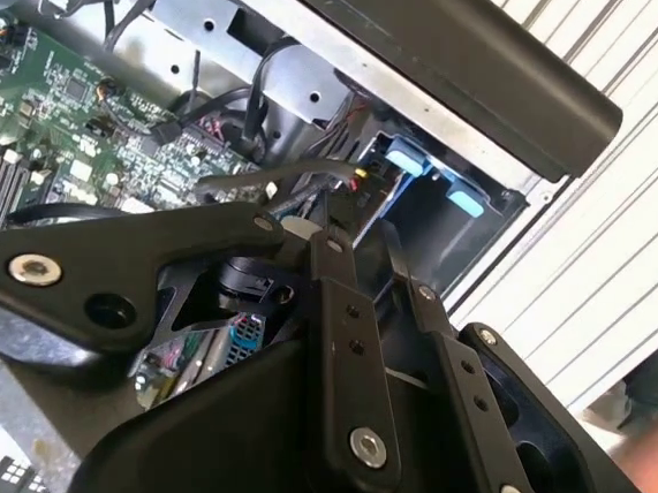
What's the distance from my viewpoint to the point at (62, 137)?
0.32 meters.
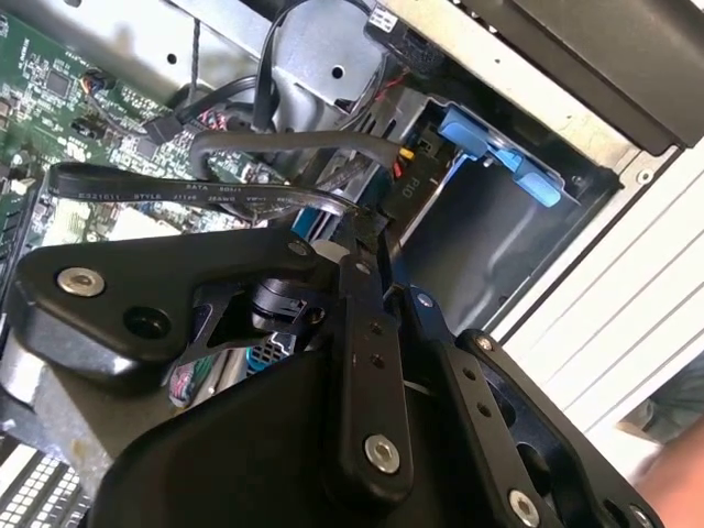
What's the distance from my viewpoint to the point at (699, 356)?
0.68 meters.
